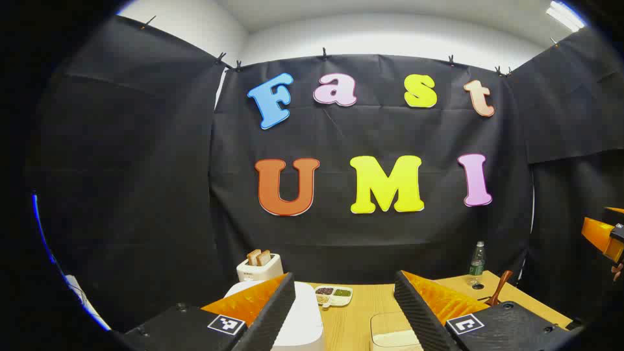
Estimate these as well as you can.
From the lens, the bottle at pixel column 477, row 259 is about 50.5 centimeters away.
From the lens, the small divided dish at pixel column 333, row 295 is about 63.1 centimeters away.
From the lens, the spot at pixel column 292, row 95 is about 97.2 centimeters away.
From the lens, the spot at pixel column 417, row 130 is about 83.8 centimeters away.
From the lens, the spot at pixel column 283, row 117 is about 96.8 centimeters away.
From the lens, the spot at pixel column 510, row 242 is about 58.2 centimeters away.
